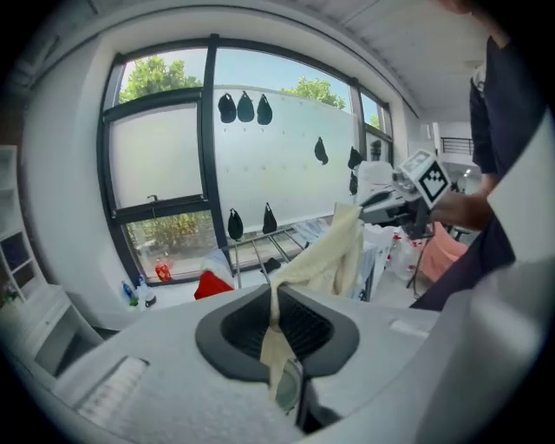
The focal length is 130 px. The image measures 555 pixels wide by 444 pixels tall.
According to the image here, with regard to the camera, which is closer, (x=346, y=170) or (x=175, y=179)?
(x=175, y=179)

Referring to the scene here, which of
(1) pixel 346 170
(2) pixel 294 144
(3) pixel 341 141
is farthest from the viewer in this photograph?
(1) pixel 346 170

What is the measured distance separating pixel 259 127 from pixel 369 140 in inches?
58.71

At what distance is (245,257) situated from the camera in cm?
124.8

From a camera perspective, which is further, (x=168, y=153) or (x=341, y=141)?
(x=341, y=141)

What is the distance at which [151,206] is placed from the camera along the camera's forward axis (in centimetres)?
75.1

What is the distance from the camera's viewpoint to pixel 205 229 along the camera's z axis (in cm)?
101.4

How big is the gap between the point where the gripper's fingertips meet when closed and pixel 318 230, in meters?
0.74

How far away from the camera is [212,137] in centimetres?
77.7

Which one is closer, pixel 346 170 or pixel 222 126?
pixel 222 126

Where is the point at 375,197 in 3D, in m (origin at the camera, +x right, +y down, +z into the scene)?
(0.219, -0.049, 0.237)

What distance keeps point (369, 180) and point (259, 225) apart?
3.130 feet

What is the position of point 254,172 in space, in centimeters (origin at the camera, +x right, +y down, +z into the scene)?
(-15.5, -39.6, 104.1)

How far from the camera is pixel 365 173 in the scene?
0.80 meters

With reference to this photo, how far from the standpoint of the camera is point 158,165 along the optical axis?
73.4 cm

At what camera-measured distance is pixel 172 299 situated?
79.6 cm

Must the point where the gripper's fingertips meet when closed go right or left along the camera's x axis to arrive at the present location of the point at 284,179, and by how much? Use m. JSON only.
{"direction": "right", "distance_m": 0.087}

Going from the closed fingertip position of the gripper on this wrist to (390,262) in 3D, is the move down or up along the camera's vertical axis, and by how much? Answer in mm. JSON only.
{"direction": "down", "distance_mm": 536}

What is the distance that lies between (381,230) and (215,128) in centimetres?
144.9

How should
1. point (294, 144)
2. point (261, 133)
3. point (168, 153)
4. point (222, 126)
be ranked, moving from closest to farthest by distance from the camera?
point (168, 153) < point (222, 126) < point (261, 133) < point (294, 144)

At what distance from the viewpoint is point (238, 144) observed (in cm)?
93.6

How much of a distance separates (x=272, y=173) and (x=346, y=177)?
94.7 centimetres

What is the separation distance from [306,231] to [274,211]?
1.631 feet

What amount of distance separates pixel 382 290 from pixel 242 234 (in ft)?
5.59

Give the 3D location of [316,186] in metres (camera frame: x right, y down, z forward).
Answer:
(0.439, -0.342, 1.293)

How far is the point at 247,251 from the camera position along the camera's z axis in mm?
1240

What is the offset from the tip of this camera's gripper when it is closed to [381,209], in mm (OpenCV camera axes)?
(181, -72, 81)
